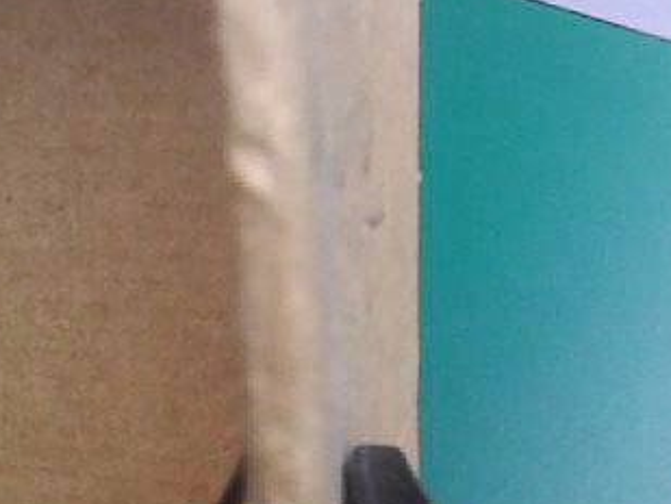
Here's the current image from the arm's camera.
Q1. Does the spot at pixel x=559, y=402 appear deeper in the image than the spot at pixel x=339, y=485? Answer yes or no.
A1. Yes.

Q2. distance from camera to the spot at pixel x=637, y=270? Tell me briefly.
A2. The spot at pixel x=637, y=270 sits 51.0 centimeters from the camera.

Q3. How far is the spot at pixel x=452, y=329 from me, looking through this camera? Use a full sentence.
A3. In camera coordinates, the spot at pixel x=452, y=329 has a depth of 51.6 centimeters.

Q4. What's the length of the vector from the spot at pixel x=563, y=87 to the spot at pixel x=452, y=329? Use a full sentence.
A4. A straight line from the spot at pixel x=563, y=87 to the spot at pixel x=452, y=329 would be 15.3 centimeters long.

Q5. Where along the depth axis is the spot at pixel x=572, y=157, counting from the camera? Use a full sentence.
A5. The camera sees the spot at pixel x=572, y=157 at a depth of 55.1 centimeters.

Q6. What is the direct line distance between the spot at pixel x=559, y=402 and the spot at pixel x=554, y=64? Use a full sentence.
A6. The distance of the spot at pixel x=559, y=402 from the spot at pixel x=554, y=64 is about 19.8 centimeters.

Q7. how about the spot at pixel x=563, y=87, is it farther than 30 centimeters from the camera
Answer yes or no.
A7. Yes.

Q8. Distance, the spot at pixel x=339, y=485 to the spot at pixel x=637, y=270? Use a full sentence.
A8. The segment joining the spot at pixel x=339, y=485 and the spot at pixel x=637, y=270 has a length of 42.8 centimeters.

